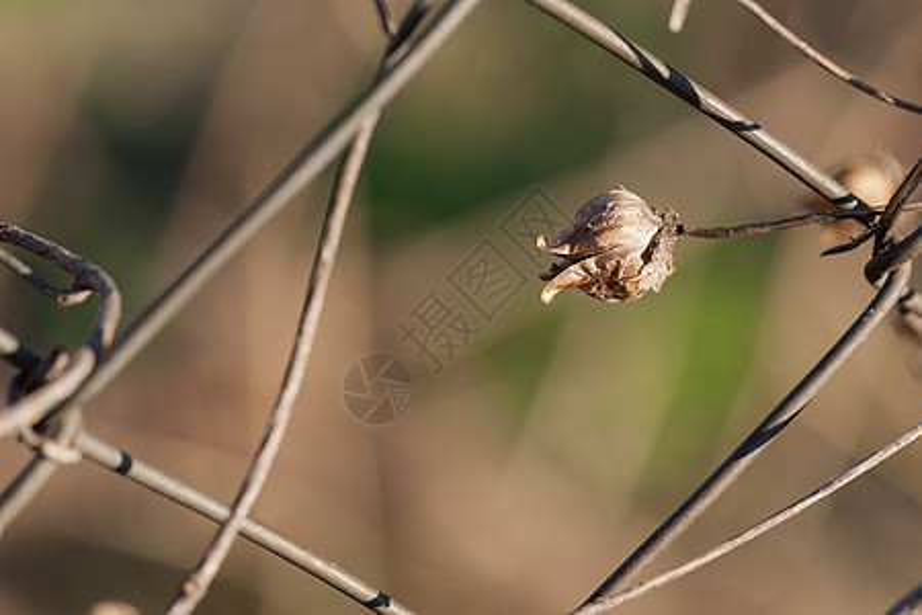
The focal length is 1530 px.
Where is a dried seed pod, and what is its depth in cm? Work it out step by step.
Location: (613, 249)
Opposite edges: (541, 277), (677, 224)
Size in the image = √((677 − 541)² + (277 − 224)²) = 146 px
Real size ≈ 1.2 cm
Distance from the camera = focal length × real size ÷ size in the image = 1530 × 1.2 ÷ 146 = 12.6 cm
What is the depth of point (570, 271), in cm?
12.6
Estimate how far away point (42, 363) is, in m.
0.10
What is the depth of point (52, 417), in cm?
10.2
